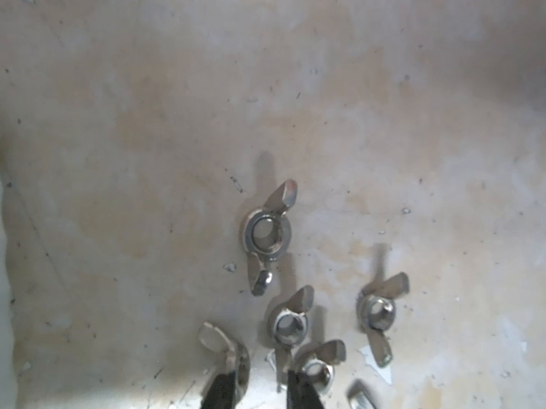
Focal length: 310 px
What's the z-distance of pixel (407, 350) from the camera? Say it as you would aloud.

Fourteen centimetres

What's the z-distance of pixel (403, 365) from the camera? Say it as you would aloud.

Fourteen centimetres

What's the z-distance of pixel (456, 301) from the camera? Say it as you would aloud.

Fourteen centimetres

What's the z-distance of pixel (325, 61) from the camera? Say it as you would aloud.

Thirteen centimetres

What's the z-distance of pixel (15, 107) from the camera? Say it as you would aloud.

Eleven centimetres

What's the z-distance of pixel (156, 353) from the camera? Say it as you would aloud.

Twelve centimetres

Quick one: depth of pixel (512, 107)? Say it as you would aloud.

Fifteen centimetres

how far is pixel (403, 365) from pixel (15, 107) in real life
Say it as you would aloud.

Eighteen centimetres

